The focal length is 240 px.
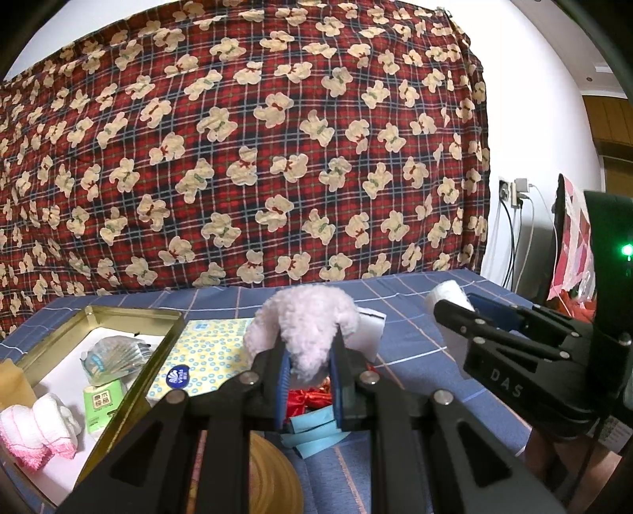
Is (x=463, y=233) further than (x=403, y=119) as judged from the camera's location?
Yes

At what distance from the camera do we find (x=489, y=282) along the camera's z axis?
1.651 ft

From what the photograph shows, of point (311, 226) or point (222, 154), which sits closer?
point (222, 154)

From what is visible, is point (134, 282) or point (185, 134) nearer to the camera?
point (185, 134)

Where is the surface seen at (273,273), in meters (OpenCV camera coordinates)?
(-0.076, 0.007, 0.509)

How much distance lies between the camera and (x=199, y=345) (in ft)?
0.668

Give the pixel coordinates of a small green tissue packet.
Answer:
(101, 405)

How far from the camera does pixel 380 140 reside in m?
0.472

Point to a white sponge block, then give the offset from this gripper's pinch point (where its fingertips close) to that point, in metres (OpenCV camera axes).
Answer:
[370, 336], offset (0.068, 0.039, 0.127)

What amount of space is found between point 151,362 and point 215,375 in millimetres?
72

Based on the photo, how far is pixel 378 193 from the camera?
1.664 ft

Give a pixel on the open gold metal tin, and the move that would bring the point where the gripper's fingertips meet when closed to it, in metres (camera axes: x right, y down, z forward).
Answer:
[118,312], offset (-0.281, 0.027, 0.139)

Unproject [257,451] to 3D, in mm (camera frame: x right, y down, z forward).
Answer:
(-30, 104, 108)

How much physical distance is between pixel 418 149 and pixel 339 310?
54.1 centimetres

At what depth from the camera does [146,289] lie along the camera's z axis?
0.439 m

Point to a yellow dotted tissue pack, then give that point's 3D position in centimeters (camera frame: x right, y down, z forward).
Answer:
(197,360), at (-9.7, 7.8, 18.3)

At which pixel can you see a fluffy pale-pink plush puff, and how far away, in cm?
(306, 322), 10.4 cm

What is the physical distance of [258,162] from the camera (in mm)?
416

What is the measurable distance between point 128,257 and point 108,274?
0.080 metres

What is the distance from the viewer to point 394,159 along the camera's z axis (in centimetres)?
48.9

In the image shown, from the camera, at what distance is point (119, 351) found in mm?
183

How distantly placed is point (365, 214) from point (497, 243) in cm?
54.3

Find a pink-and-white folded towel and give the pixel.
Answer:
(38, 431)
